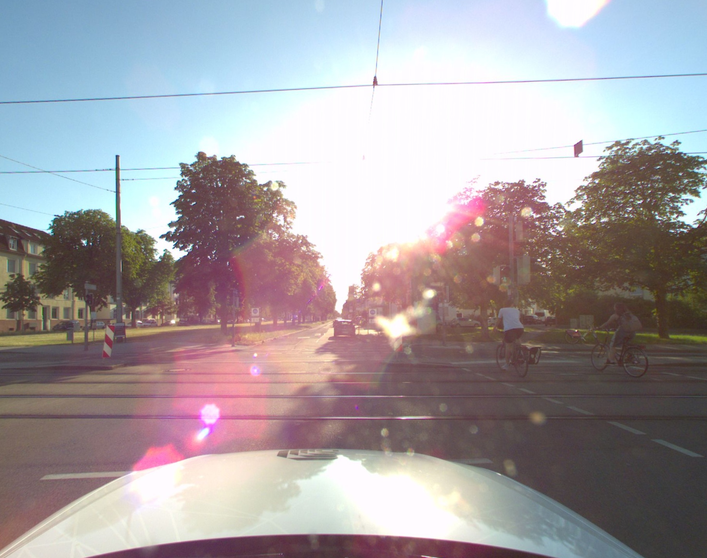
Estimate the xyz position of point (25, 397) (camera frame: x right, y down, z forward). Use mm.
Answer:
(-6179, 2186, 6153)

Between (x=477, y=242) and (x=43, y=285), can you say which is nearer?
(x=477, y=242)

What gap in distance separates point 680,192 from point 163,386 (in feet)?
86.1

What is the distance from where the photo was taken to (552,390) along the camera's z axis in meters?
7.60

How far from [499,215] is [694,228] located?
9.89 metres

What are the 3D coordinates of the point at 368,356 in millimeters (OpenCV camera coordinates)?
(454, 2980, 14618)

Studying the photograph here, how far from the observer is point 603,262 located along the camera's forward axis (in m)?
24.8

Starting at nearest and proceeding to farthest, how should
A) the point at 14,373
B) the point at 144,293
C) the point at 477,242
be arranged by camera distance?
the point at 14,373, the point at 477,242, the point at 144,293

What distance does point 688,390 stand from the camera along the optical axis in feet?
25.9

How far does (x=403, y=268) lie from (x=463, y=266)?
32.8 feet

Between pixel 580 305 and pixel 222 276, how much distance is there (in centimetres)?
3902

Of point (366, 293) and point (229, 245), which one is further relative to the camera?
point (366, 293)

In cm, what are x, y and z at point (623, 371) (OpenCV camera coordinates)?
(677, 237, 1051)

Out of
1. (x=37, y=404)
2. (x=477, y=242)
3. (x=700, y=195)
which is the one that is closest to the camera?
(x=37, y=404)

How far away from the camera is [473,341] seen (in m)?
22.3

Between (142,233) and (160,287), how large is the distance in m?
9.28

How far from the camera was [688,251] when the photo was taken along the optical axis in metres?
23.6

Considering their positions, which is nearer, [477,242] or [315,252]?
[477,242]

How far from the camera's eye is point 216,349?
714 inches

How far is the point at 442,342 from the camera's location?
2219 centimetres

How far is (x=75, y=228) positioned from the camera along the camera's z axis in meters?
43.3

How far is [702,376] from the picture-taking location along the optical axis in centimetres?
967

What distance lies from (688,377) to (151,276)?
57213mm
